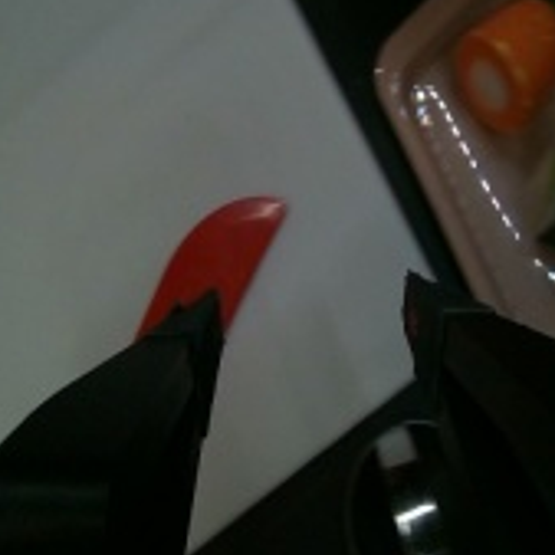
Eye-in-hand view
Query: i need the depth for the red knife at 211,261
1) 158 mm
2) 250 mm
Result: 2
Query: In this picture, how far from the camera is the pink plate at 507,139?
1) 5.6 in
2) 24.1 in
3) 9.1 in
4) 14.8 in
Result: 3
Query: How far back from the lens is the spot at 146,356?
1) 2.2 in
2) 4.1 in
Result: 2
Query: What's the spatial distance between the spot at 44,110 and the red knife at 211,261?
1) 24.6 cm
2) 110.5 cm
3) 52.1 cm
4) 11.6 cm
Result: 4
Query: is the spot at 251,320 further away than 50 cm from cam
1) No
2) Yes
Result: 1
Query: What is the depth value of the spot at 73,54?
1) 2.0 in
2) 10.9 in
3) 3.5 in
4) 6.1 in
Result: 2
